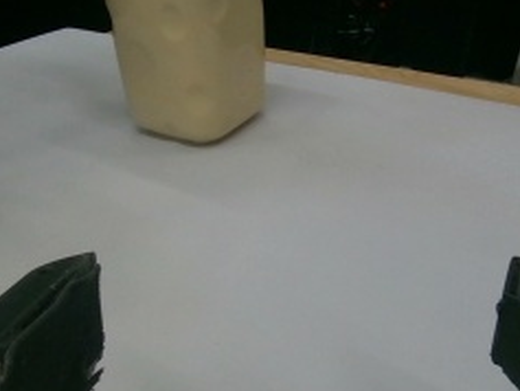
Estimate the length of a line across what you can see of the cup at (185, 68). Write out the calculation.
True size ≈ 9.9 cm
Opposite edges: (119, 68), (264, 68)
Size in pixels = 264 - 119 = 145 px
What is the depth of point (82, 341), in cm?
8.4
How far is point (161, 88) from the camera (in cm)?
31.2
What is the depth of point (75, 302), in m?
0.081
